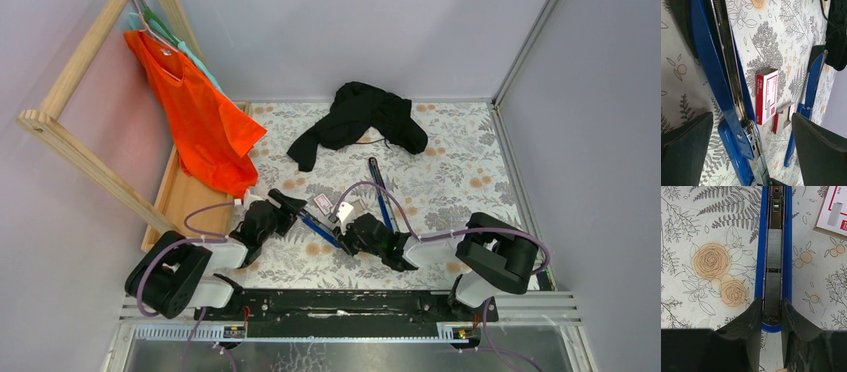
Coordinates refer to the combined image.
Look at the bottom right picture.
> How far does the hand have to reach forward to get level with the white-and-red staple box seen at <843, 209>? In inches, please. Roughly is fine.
3
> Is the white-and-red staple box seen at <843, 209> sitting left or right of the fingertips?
right
